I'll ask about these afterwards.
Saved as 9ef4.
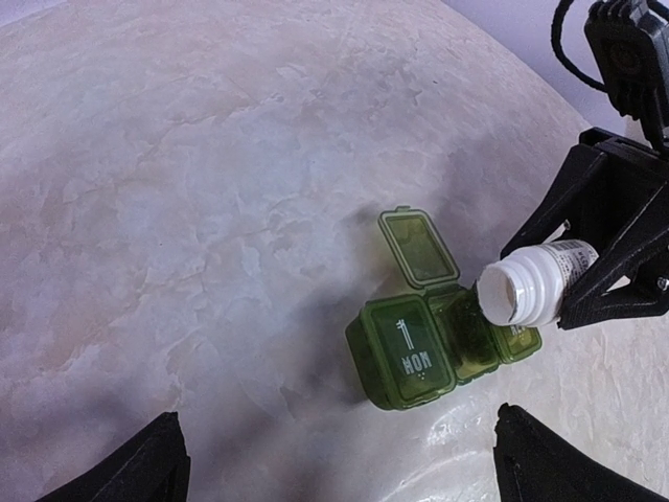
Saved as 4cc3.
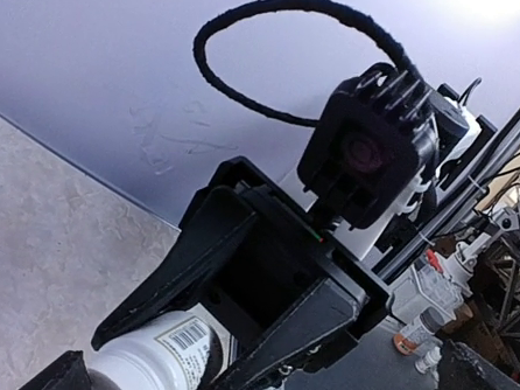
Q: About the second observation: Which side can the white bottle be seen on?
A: left
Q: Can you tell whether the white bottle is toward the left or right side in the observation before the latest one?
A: right
